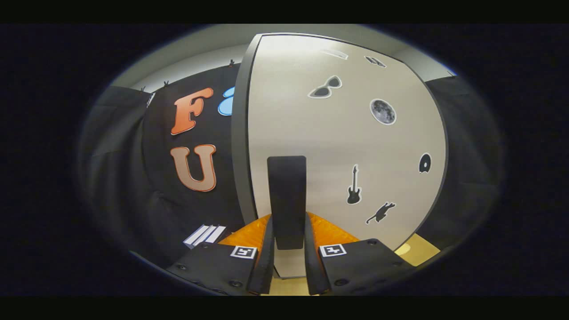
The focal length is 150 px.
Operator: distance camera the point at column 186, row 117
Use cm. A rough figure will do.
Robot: 76 cm
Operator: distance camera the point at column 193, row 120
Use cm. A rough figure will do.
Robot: 76 cm
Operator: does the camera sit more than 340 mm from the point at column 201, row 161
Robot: yes
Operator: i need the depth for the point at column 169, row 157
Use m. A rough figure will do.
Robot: 0.75 m
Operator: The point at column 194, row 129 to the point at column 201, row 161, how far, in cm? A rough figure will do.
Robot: 25 cm
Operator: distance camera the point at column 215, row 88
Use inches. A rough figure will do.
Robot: 30 in
